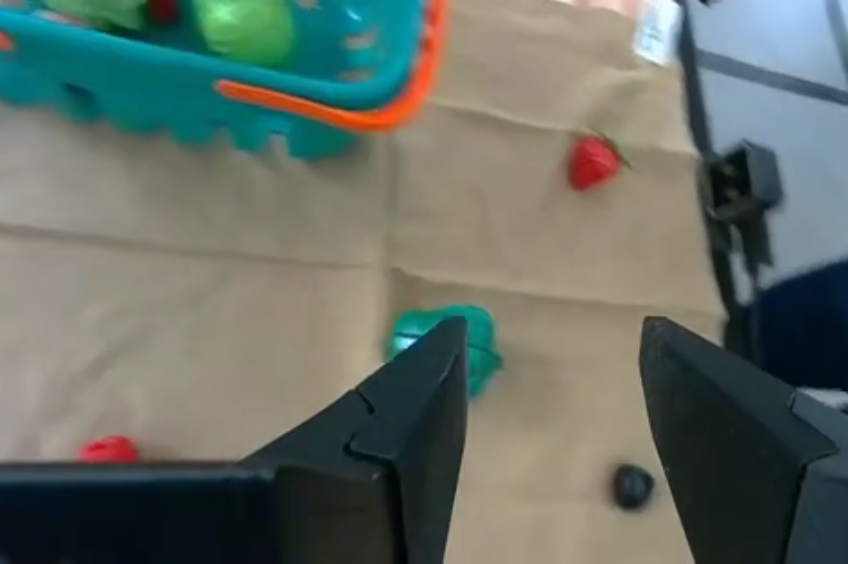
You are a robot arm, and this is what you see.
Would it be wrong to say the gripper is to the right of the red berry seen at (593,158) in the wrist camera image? yes
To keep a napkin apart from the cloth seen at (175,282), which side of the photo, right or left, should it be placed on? right
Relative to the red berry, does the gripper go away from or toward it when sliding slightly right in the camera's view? toward
